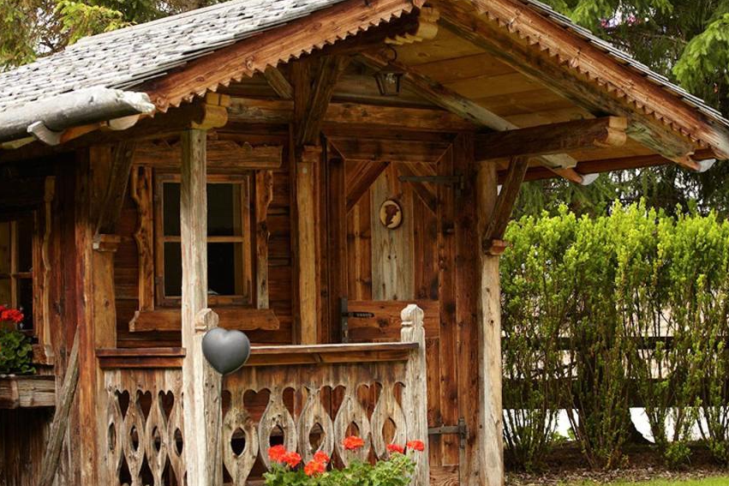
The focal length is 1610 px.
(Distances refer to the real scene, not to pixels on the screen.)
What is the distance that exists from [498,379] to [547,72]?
2.68 meters

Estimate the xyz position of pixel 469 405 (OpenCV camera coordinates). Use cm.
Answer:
(84, 129, 1276)

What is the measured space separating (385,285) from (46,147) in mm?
2892

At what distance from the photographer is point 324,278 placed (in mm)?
11946

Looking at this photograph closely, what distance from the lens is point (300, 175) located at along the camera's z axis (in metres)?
11.7

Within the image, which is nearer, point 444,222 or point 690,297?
point 444,222

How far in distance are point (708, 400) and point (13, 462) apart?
7267 mm

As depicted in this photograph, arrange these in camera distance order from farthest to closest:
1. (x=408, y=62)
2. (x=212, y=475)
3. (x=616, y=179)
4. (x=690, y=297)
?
1. (x=616, y=179)
2. (x=690, y=297)
3. (x=408, y=62)
4. (x=212, y=475)

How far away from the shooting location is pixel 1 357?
11545mm

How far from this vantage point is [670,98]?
11.6 m

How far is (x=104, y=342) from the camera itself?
1093 centimetres

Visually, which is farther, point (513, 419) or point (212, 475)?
point (513, 419)

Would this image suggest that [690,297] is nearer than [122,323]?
No

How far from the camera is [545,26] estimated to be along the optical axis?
11.0 metres

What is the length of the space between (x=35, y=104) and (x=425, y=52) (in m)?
3.25

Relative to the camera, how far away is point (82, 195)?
36.1 feet

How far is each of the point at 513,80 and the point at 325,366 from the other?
2.85m

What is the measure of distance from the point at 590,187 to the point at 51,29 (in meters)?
7.61

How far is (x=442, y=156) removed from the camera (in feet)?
41.5

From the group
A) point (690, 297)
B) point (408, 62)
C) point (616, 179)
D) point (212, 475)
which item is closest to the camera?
point (212, 475)

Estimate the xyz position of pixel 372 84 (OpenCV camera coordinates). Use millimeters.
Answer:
(59, -1206, 12227)

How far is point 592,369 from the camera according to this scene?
51.7 ft

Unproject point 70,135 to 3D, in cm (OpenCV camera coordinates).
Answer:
(-181, -66, 988)
